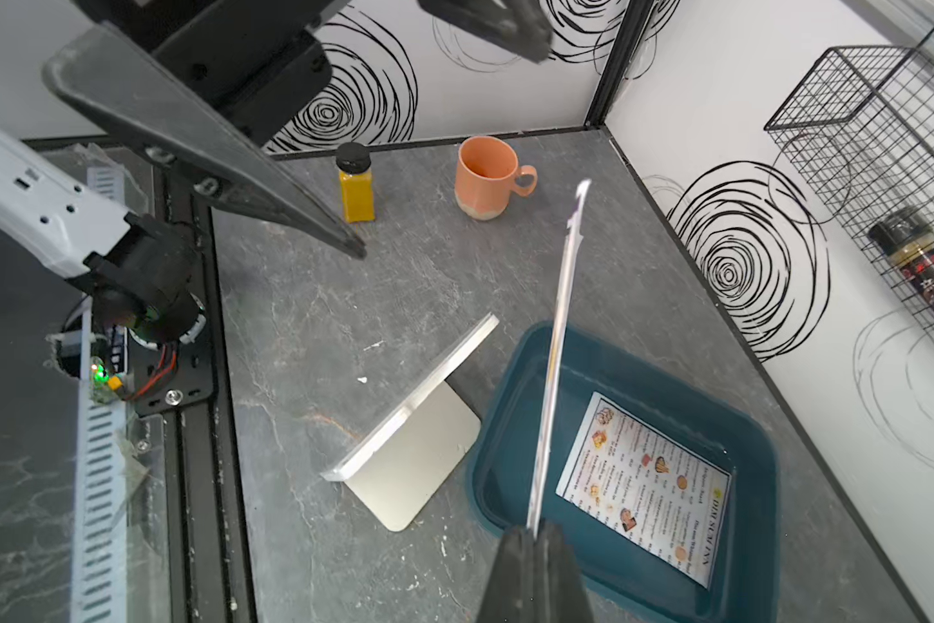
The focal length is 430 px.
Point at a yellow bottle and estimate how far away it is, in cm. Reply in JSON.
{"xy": [352, 153], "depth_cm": 56.6}
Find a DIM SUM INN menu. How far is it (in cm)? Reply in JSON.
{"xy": [635, 480], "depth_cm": 54.4}
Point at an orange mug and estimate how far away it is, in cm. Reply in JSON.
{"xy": [502, 169], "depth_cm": 68.6}
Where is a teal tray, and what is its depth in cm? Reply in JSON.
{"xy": [725, 614], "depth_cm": 48.6}
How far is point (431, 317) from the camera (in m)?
0.595
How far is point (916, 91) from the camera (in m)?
0.459
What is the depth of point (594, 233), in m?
0.754
